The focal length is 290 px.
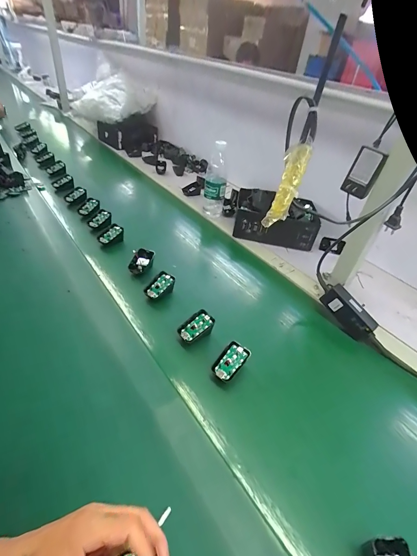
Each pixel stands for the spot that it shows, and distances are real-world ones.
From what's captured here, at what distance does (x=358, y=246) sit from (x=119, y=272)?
0.538 meters

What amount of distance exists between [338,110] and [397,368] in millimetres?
880

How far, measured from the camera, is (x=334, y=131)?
3.481 ft

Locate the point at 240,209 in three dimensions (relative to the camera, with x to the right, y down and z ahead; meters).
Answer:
(0.094, -0.201, 0.839)

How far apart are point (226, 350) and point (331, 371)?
0.254 metres

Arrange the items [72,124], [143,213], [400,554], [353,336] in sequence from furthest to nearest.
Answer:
1. [72,124]
2. [143,213]
3. [353,336]
4. [400,554]

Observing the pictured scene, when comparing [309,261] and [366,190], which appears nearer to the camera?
[366,190]

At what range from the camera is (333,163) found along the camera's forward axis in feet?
3.756

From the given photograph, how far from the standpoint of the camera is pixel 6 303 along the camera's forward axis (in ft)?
2.326

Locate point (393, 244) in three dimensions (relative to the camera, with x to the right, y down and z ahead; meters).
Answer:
(0.423, -0.078, 0.659)

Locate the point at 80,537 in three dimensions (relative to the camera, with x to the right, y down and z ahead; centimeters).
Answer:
(-10.2, 20.7, 22.9)

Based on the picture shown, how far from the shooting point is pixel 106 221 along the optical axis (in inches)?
32.75

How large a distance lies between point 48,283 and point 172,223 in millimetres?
764

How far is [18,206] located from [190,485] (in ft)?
2.965

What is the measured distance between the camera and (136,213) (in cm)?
137.9

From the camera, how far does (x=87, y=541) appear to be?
0.748ft

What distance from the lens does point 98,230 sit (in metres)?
0.809

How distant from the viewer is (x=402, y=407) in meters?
0.538

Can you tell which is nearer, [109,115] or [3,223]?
[3,223]

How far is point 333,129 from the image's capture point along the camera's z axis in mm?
1057

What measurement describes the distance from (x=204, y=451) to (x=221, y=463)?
28 mm

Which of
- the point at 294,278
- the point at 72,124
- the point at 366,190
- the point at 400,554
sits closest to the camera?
the point at 400,554

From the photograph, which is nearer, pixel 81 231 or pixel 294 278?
pixel 294 278
